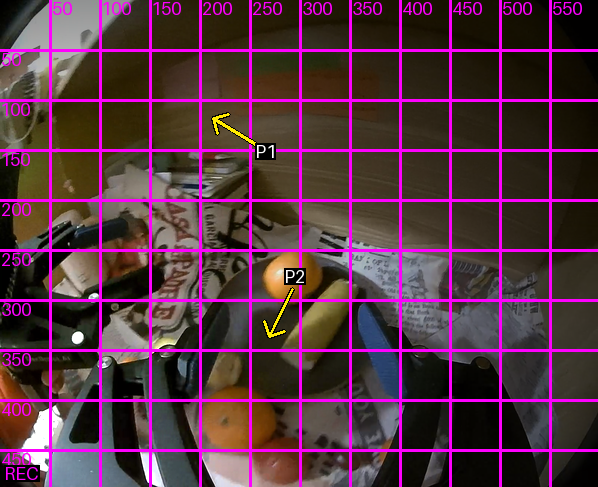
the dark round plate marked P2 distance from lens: 24.5 centimeters
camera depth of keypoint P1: 32.6 centimeters
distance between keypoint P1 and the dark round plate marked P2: 34.1 centimeters
